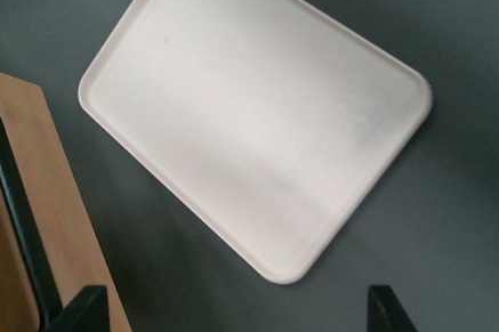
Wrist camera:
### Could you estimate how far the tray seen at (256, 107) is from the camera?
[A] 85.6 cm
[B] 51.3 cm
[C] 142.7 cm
B

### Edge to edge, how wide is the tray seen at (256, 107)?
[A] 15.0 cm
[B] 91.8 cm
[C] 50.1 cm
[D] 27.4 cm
D

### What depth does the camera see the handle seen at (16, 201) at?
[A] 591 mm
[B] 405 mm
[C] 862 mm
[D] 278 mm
D

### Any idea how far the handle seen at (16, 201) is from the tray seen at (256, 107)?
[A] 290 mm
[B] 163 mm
A

